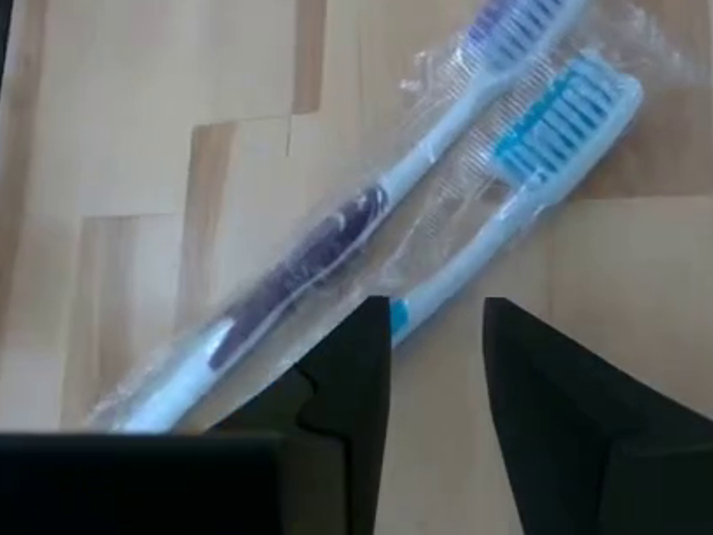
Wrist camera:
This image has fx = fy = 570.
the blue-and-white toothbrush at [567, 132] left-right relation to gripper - right
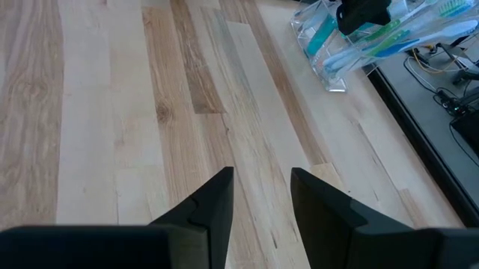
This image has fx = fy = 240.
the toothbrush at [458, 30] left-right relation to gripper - right
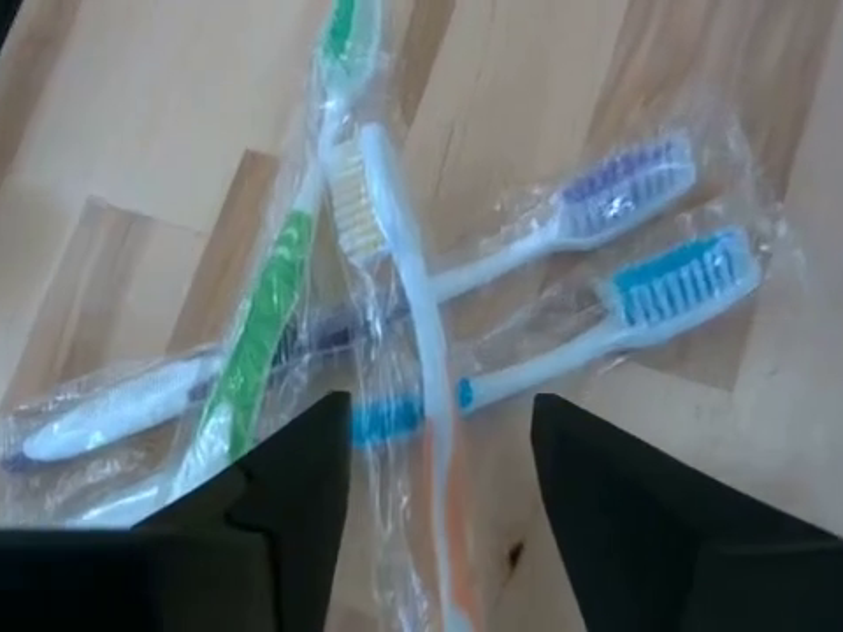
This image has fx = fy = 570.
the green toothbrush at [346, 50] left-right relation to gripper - left
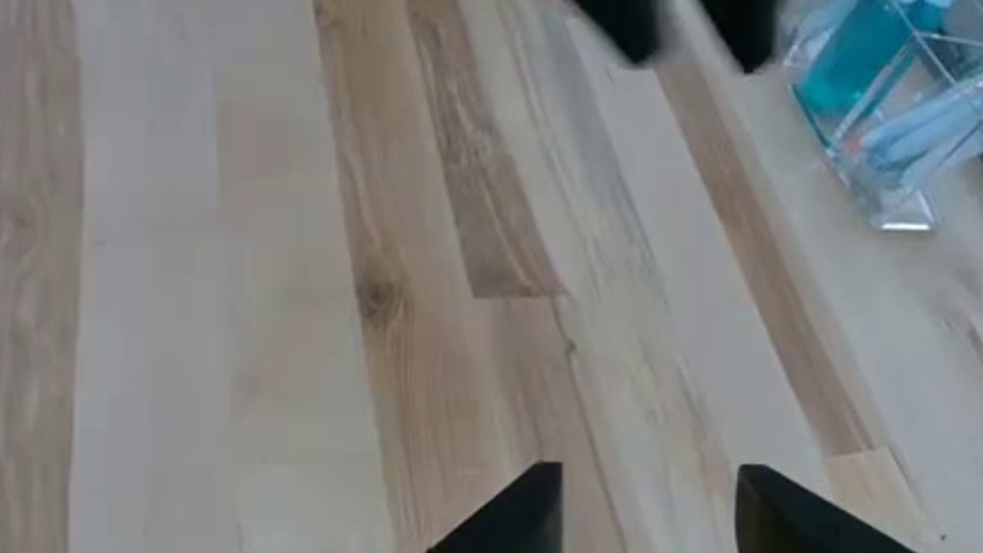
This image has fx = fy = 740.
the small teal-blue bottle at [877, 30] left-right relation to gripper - right
